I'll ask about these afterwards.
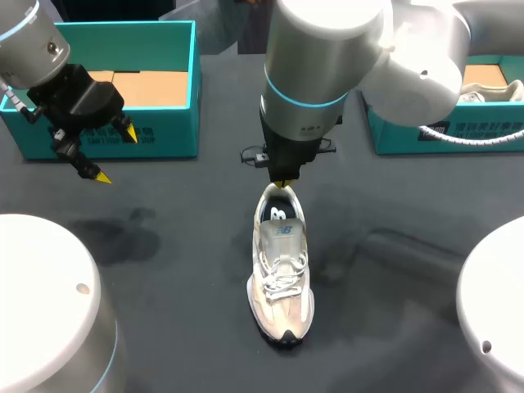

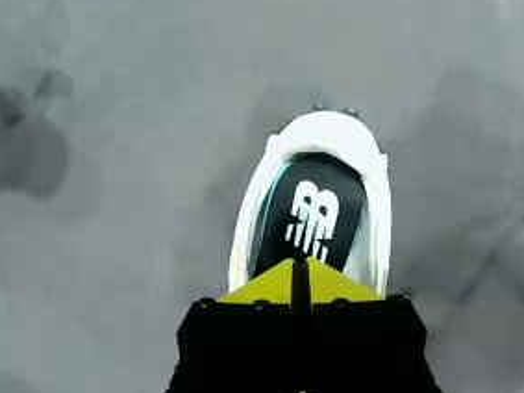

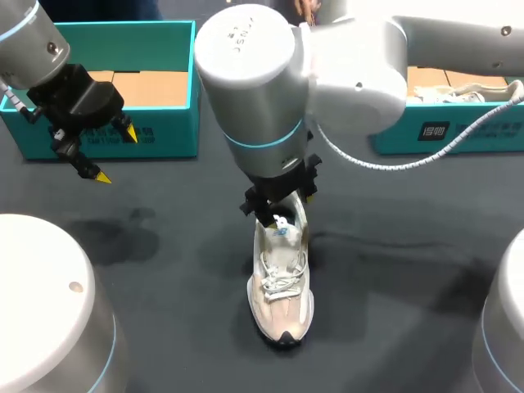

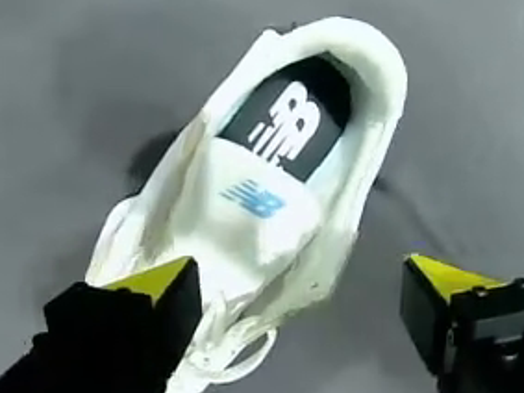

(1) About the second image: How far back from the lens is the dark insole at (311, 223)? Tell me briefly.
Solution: In camera coordinates, the dark insole at (311, 223) has a depth of 24.3 centimetres.
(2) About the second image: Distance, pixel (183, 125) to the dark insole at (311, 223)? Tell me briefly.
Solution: The segment joining pixel (183, 125) and the dark insole at (311, 223) has a length of 14.5 centimetres.
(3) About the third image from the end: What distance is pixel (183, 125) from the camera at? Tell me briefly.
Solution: The estimated depth of pixel (183, 125) from the camera is 32.2 centimetres.
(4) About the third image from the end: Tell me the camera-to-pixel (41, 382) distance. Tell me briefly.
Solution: The camera is separated from pixel (41, 382) by 33.8 centimetres.
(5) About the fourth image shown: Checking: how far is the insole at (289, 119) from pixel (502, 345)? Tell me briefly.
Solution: The vector from the insole at (289, 119) to pixel (502, 345) has a length of 17.0 centimetres.
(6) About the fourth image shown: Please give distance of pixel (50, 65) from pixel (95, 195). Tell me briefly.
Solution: The segment joining pixel (50, 65) and pixel (95, 195) has a length of 9.4 centimetres.
